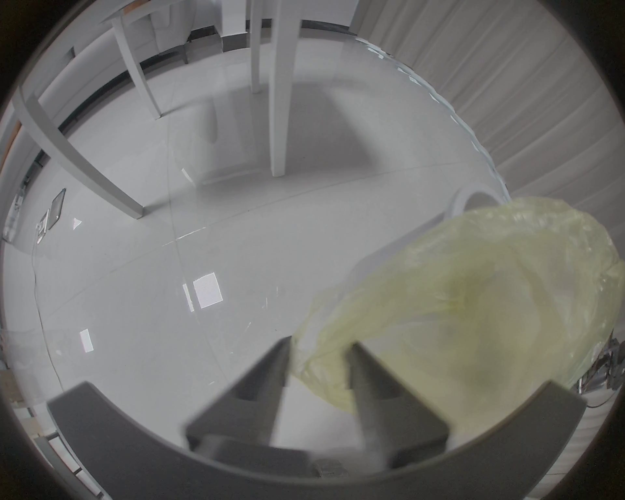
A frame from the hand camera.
### I'm checking: the surface at <218, 244> further than 400 mm from the camera? Return a boolean.
False

### What's the depth of the surface at <213, 176> in this frame?
Close to 319 mm.

### Are the camera and the surface at <217, 243> more than 590 mm apart? Return a boolean.
False

### What depth would a depth sensor at the camera report for the surface at <226, 152>?
337 mm, roughly.

### Relative to the surface at <262, 225>, how far back does the surface at <353, 140> sit?
100 mm.

